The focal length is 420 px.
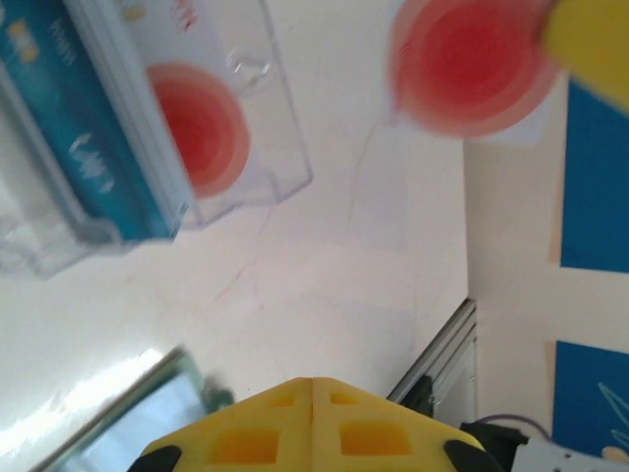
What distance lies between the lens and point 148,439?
9.21 inches

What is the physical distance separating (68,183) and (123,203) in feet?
0.083

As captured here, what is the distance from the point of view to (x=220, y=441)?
6.7 centimetres

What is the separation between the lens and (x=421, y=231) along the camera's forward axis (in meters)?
0.522

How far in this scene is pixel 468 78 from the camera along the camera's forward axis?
0.140m

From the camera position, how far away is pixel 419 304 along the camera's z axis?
534 millimetres

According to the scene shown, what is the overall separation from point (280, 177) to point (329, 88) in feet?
0.318

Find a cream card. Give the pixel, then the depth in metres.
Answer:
[460, 57], 0.137 metres

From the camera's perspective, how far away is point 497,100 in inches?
5.52

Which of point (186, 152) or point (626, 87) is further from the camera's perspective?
point (186, 152)

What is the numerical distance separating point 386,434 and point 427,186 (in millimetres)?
483

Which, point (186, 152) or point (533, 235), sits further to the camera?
point (533, 235)

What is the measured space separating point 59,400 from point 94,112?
0.145 meters

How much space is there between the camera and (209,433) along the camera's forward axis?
0.066m

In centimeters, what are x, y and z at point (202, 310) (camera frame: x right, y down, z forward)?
(-7.1, 4.7, 26.5)

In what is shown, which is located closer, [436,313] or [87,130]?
[87,130]

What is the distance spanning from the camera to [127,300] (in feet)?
0.736

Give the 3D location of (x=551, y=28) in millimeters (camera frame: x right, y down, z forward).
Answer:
(70, -62, 126)
